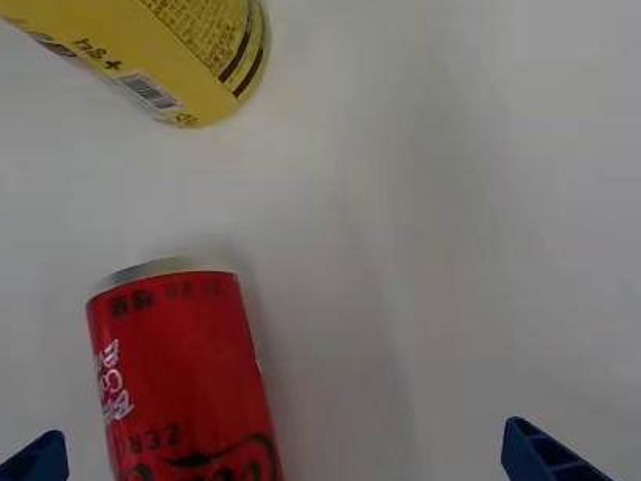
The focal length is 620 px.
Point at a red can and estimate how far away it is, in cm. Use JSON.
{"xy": [192, 445], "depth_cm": 17.8}
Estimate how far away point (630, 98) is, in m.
0.199
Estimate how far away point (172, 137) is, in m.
0.252
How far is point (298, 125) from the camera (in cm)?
23.5
